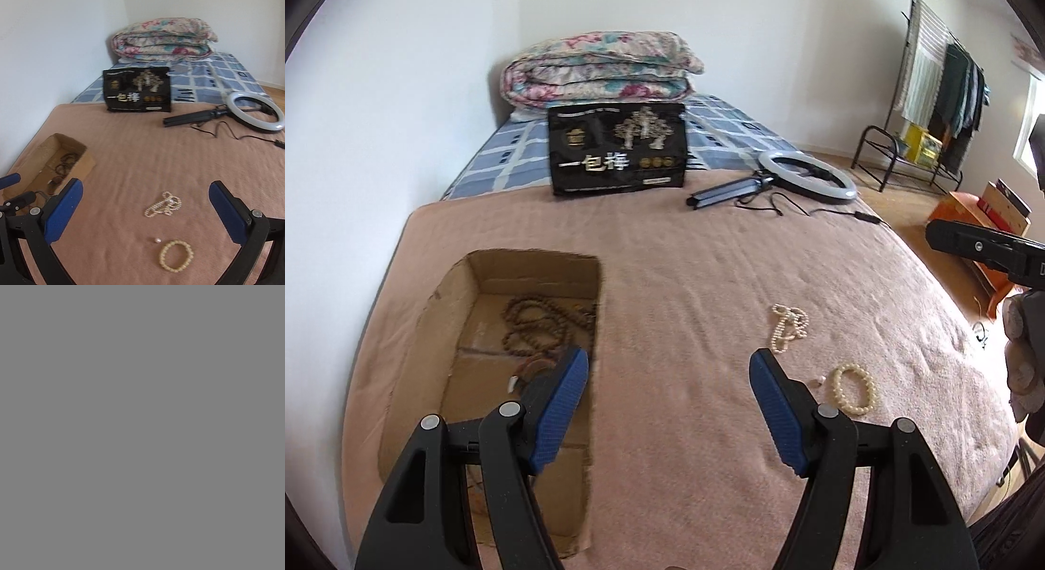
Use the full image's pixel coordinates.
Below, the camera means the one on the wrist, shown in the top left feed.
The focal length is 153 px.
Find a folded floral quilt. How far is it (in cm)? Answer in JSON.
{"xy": [163, 37], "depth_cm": 88.5}
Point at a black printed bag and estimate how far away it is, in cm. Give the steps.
Location: (137, 90)
Opposite edges: (136, 67), (137, 112)
Size in the image = sqrt((137 - 136)^2 + (112 - 67)^2) = 45 px
Physical size: about 15.2 cm
Depth = focal length * physical size / size in the image = 153 * 15.2 / 45 = 51.7 cm
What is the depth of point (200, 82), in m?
0.693
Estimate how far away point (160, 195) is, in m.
0.299
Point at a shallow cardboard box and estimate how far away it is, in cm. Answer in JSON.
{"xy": [84, 161], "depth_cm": 33.3}
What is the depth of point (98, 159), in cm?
39.4
